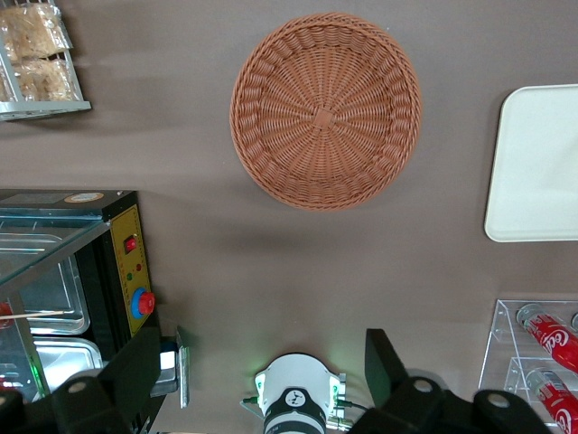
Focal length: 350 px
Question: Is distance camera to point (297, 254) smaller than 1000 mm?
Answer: yep

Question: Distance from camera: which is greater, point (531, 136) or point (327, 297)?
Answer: point (327, 297)

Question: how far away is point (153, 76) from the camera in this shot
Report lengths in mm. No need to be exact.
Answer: 584 mm

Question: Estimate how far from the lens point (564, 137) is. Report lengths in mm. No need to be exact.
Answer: 571 mm

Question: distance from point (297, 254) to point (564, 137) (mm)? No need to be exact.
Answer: 491 mm

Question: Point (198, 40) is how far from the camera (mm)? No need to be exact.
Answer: 560 mm

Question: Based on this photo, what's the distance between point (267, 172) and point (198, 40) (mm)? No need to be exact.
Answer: 238 mm

